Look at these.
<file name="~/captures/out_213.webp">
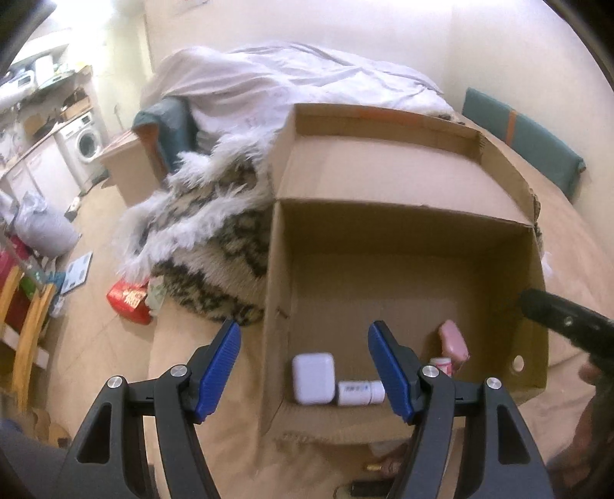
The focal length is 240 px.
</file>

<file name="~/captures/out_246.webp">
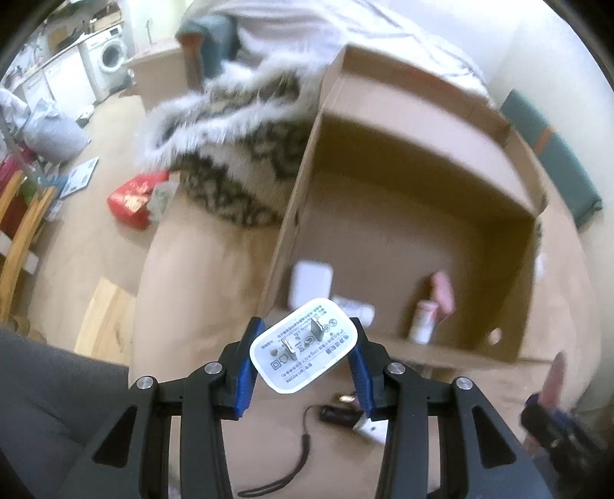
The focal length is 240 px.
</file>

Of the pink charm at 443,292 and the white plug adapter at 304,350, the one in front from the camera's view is the white plug adapter.
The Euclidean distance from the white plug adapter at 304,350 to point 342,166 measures 9.0 in.
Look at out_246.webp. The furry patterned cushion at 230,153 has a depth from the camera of 9.4 in.
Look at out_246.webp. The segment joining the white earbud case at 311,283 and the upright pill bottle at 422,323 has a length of 5.4 in.
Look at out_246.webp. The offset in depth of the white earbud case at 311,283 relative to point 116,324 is -10.1 in.
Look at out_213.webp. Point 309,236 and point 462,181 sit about 7.4 in from each other.
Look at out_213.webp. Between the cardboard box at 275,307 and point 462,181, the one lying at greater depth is point 462,181.
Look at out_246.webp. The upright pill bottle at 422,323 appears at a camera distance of 9.4 in.
